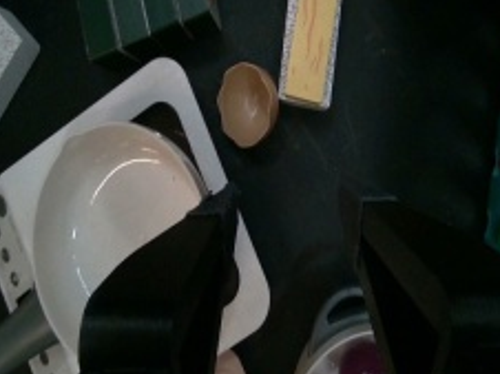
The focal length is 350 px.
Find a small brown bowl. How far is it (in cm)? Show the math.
Pixel: (248, 100)
Edges: (217, 105), (277, 105)
Span in pixels = 277 - 217 = 60 px
True span ≈ 4.4 cm
Distance = focal length * true span / span in pixels = 350 * 4.4 / 60 = 25.7 cm
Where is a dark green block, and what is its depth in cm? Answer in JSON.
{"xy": [147, 1], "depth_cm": 23.3}
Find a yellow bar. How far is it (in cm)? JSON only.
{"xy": [313, 27], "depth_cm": 23.2}
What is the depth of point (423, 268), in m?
0.086
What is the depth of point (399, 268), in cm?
10.1
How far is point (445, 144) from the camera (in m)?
0.256
